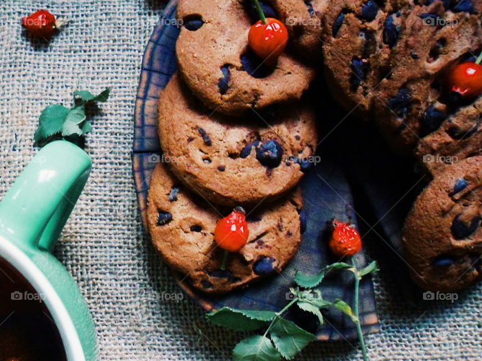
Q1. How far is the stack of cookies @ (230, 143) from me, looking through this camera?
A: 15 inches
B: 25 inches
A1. A

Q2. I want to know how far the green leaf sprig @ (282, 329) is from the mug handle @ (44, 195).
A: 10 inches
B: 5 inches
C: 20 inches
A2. B

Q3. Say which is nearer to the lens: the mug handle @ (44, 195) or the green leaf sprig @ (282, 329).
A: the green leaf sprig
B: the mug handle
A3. B

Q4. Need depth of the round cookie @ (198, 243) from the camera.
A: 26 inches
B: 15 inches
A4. B

